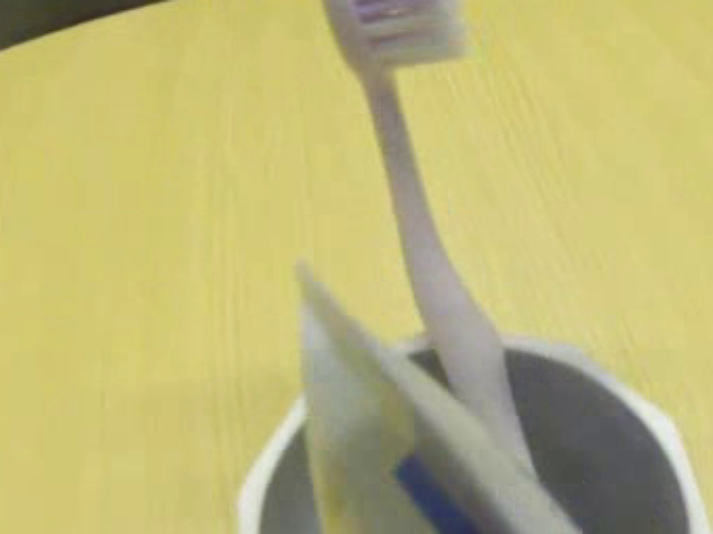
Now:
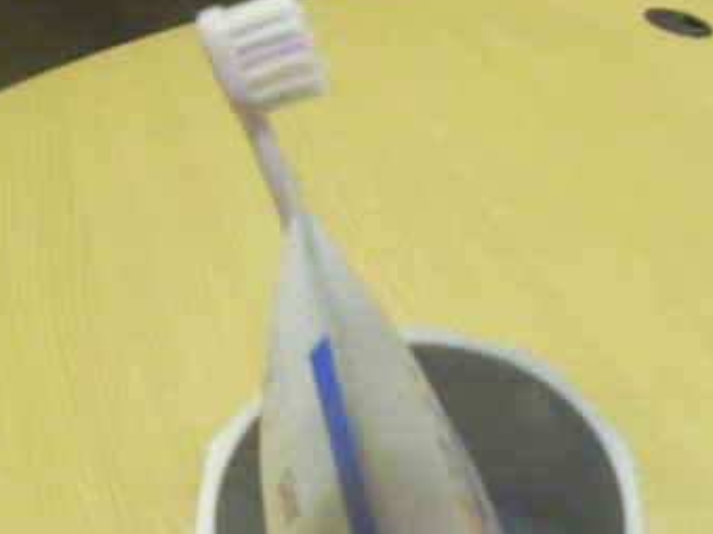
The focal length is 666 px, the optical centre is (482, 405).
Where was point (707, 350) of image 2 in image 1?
out of view
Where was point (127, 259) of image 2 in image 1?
[600, 160]
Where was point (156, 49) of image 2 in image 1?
out of view
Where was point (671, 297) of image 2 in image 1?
out of view
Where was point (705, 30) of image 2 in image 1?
out of view
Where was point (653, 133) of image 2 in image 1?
out of view
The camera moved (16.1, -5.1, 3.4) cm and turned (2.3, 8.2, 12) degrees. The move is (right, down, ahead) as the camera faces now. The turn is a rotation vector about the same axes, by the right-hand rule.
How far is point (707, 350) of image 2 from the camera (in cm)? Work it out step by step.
Same point in image 1: out of view, so can't triangulate
Estimated depth ≈ 28.7 cm
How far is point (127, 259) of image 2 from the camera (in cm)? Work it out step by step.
Same point in image 1: (600, 160)
Lens distortion: too large to triangulate
Estimated depth ≈ 29.1 cm
